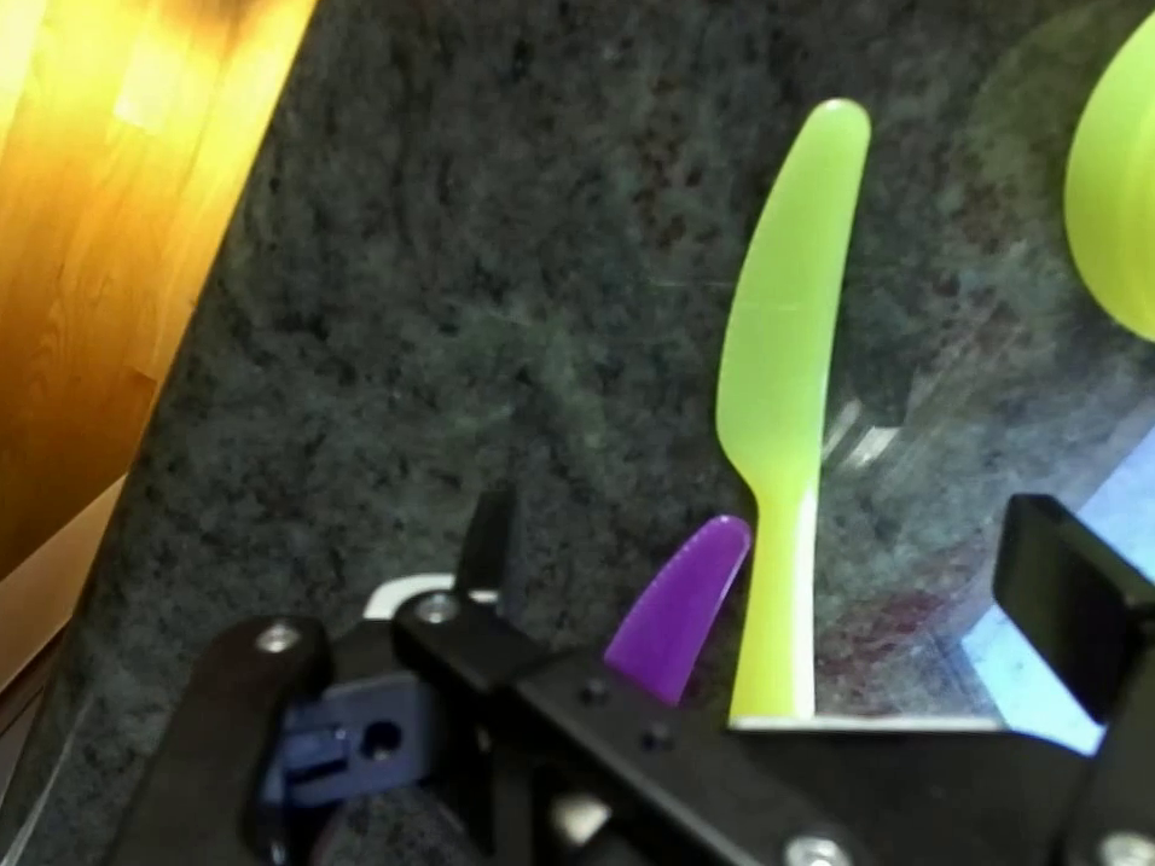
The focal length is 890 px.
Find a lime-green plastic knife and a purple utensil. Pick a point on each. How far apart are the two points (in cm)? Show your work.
Lime-green plastic knife: pixel (770, 414), depth ≈ 18.9 cm
Purple utensil: pixel (662, 632), depth ≈ 21.1 cm
Gap across the image ≈ 5.5 cm
Depth gap = 21.1 - 18.9 = 2.2 cm
Distance = sqrt(gap across the image^2 + depth gap^2) = sqrt(5.5^2 + 2.2^2) = 5.9 cm
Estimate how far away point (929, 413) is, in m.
0.19
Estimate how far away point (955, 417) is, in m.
0.19
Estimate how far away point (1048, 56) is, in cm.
16.2
